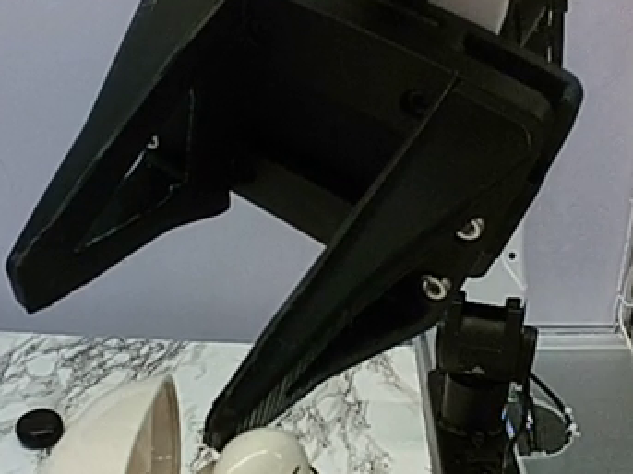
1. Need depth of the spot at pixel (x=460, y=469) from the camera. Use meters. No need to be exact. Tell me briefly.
I'd estimate 0.51 meters.
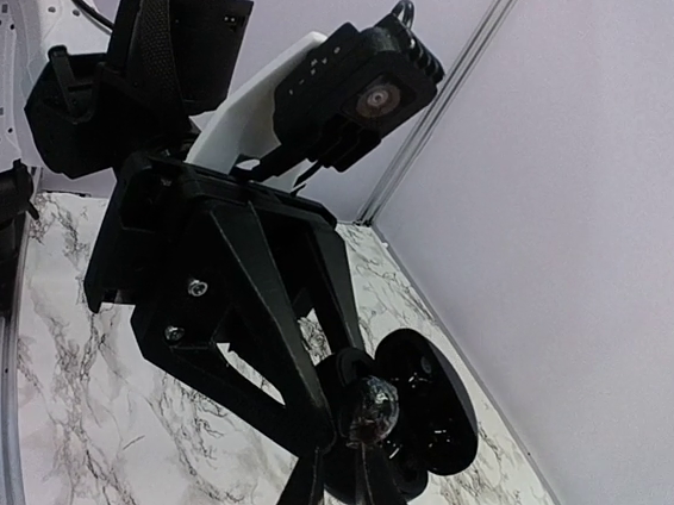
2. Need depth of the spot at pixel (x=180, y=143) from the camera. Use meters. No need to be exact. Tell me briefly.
I'd estimate 0.18 meters.
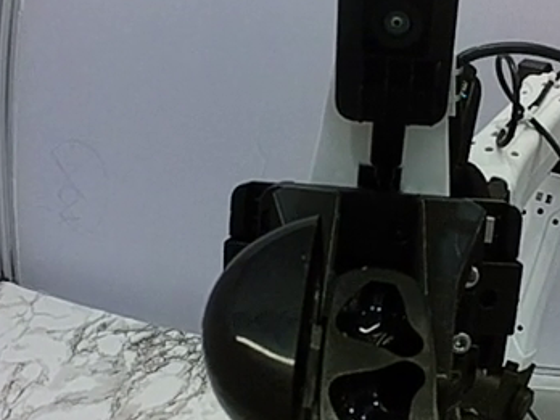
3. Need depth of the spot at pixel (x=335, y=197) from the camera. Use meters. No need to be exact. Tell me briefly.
I'd estimate 0.16 meters.
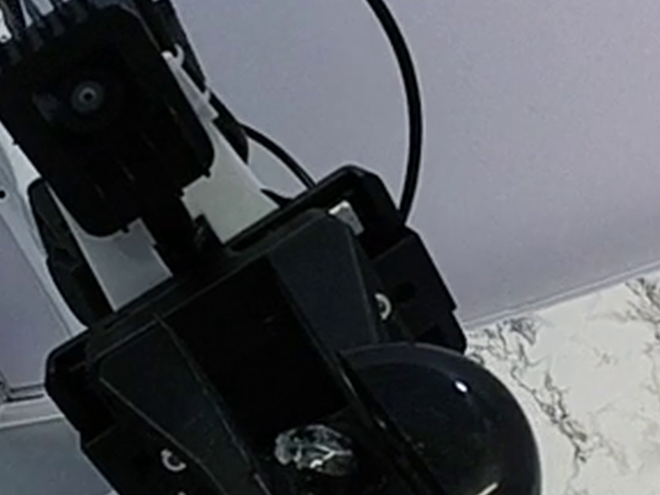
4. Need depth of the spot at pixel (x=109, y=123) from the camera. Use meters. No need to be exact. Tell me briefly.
I'd estimate 0.16 meters.
